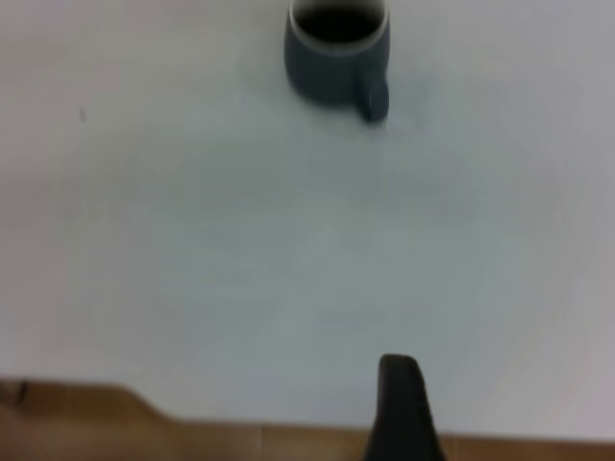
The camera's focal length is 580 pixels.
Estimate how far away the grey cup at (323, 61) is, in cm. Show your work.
Real size: about 8.9 cm
Opposite edges: (284, 61), (387, 61)
Size in pixels = 387 - 284 = 103 px
Distance = focal length * real size / size in pixels = 580 * 8.9 / 103 = 50.1 cm
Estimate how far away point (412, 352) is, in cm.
47.6
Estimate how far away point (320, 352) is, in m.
0.474
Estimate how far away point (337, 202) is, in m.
0.517
